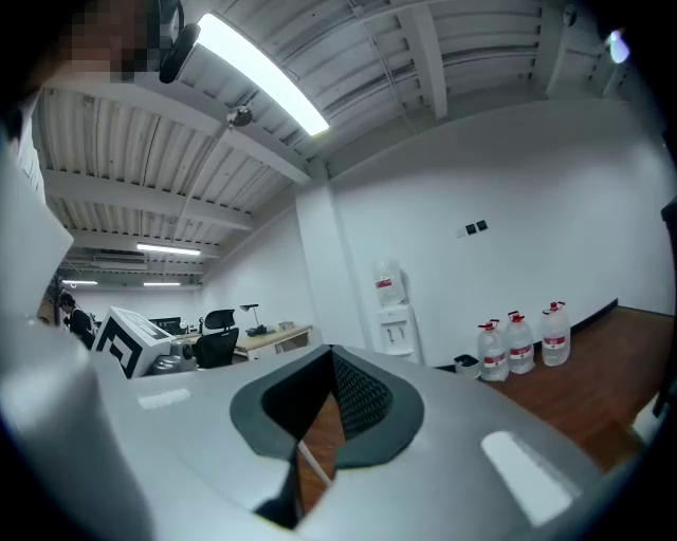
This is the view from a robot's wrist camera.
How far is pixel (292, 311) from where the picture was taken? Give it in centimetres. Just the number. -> 234.5
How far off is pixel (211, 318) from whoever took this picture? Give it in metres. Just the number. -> 1.155
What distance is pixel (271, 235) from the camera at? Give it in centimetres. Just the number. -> 266.4
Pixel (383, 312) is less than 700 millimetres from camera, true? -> No
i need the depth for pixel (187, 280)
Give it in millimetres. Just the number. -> 4572
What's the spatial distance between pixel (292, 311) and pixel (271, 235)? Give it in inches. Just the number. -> 53.4
